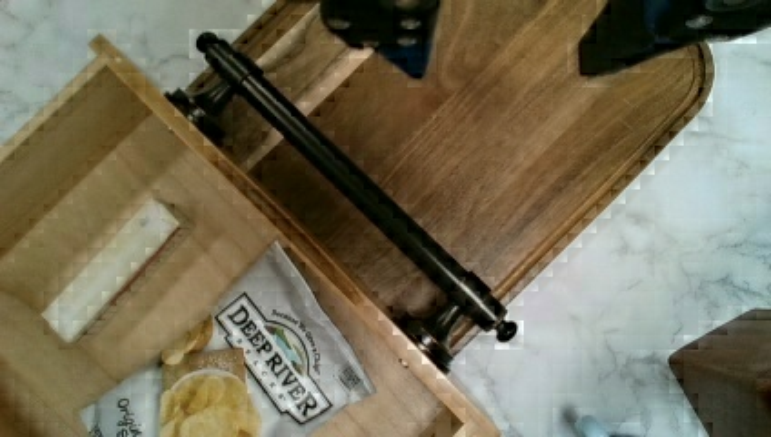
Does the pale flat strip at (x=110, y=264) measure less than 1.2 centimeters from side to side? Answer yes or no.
No
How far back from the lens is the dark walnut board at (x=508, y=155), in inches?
17.8 inches
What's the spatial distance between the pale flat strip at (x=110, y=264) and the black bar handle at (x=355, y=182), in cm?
18.5 centimeters
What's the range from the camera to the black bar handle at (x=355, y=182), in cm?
38.3 centimeters
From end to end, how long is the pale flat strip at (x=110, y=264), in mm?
113 millimeters
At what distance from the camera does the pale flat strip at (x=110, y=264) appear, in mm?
400 millimeters
